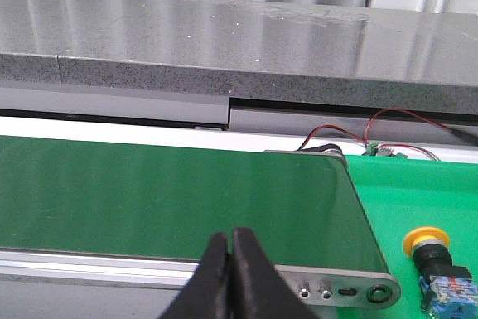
The button @ (441, 277) - up or down from the gripper axis in the wrist image?
[a] down [b] up
[a] down
After a 6.4 centimetres push forward along its pointing axis, is the end effector still shy of the button @ (441, 277)?
[a] No [b] Yes
[b] Yes
Is the bright green tray @ (430, 194) still farther away than 50 centimetres along the line the tool tip is pointing?
[a] Yes [b] No
[b] No
Does the button @ (441, 277) lie on the left-hand or right-hand side of the gripper?
[a] left [b] right
[b] right
Q: lateral offset of the bright green tray @ (430, 194) from the end effector's fingertips.
[a] left: 21 centimetres [b] right: 21 centimetres
[b] right: 21 centimetres
